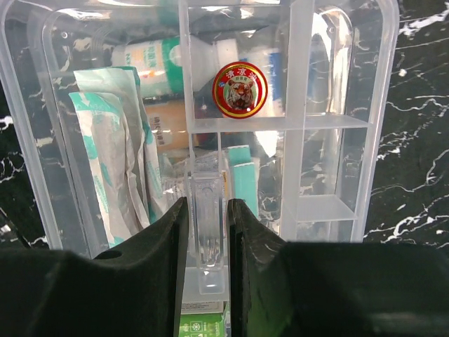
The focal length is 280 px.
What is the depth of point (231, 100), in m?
0.130
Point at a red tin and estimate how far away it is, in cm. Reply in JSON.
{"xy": [240, 89], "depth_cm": 12.9}
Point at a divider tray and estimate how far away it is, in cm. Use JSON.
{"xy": [330, 161], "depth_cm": 28.7}
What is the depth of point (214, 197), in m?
0.158
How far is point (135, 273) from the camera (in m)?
0.050
